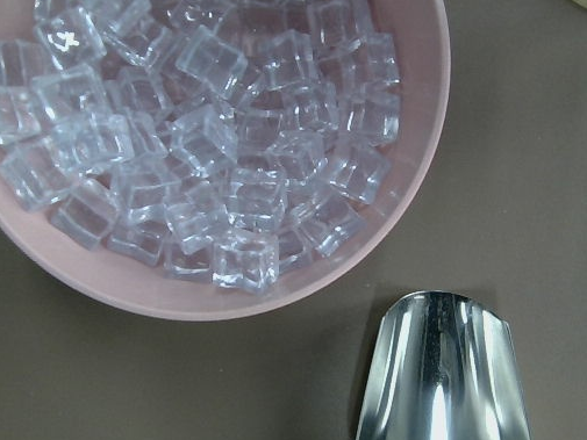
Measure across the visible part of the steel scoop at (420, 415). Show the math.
True size ≈ 9.2 cm
Edge pixels: (359, 415), (525, 415)
Size in pixels = 525 - 359 = 166 px
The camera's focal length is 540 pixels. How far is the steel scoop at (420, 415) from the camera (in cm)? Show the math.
Distance from the camera = focal length × true size / size in pixels = 540 × 9.2 / 166 = 29.9 cm
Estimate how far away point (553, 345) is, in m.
0.318
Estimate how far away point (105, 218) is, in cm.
24.2
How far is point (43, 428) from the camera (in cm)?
32.0
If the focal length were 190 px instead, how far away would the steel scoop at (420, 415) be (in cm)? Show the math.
Distance from the camera = focal length × true size / size in pixels = 190 × 9.2 / 166 = 10.5 cm
